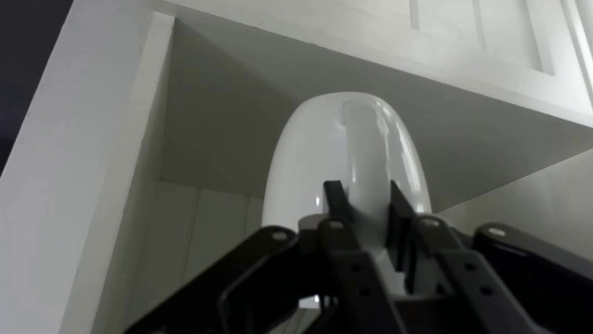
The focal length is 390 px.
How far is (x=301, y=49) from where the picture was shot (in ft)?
0.824

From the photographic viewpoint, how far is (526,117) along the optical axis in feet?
1.007

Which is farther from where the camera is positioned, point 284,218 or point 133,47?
point 133,47

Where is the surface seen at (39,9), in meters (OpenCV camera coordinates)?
(-0.961, -0.589, 1.447)

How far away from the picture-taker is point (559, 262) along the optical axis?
10.5 cm

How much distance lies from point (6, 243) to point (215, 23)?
13.76 inches

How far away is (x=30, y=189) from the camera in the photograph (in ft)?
1.423

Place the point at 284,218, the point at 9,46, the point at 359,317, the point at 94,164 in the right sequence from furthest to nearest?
the point at 9,46, the point at 94,164, the point at 284,218, the point at 359,317

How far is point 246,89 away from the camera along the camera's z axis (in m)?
0.293

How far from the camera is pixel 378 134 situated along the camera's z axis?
0.579 ft

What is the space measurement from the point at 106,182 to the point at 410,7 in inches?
10.43

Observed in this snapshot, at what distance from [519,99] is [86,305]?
306mm

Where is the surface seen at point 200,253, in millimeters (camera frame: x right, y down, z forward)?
(-112, 101, 461)

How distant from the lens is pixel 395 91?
286 mm

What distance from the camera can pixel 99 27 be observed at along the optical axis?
537mm

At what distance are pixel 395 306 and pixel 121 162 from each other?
14.6 cm

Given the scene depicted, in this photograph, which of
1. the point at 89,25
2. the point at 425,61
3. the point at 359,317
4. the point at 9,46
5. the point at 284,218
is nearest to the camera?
the point at 359,317

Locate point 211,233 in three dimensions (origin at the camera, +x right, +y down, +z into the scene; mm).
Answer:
(-103, 80, 473)

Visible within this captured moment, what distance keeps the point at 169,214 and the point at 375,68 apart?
309 millimetres

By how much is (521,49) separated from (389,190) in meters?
0.278

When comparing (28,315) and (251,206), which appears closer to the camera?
(28,315)

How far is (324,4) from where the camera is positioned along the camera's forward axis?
0.279m

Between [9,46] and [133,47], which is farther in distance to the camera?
[9,46]
